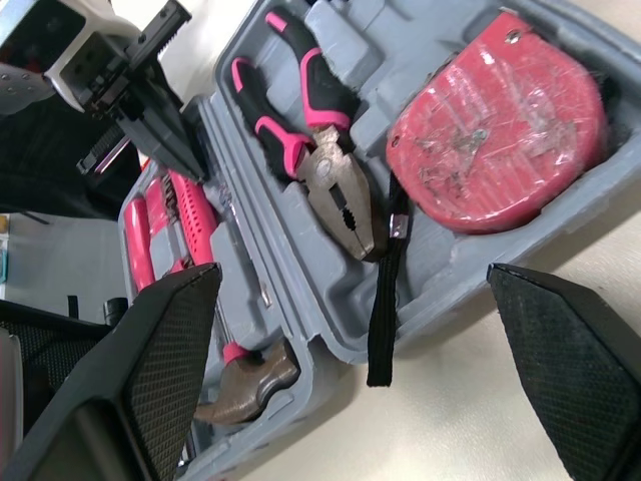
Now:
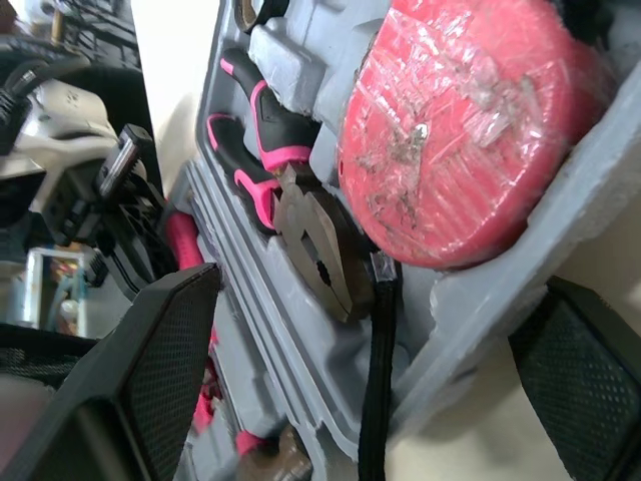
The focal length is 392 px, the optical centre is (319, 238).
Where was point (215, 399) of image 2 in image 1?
hidden
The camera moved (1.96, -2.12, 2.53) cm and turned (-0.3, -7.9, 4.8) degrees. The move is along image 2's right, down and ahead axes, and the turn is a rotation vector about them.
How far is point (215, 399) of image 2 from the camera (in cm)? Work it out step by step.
Same point in image 1: hidden, so can't triangulate
Depth ≈ 17.5 cm
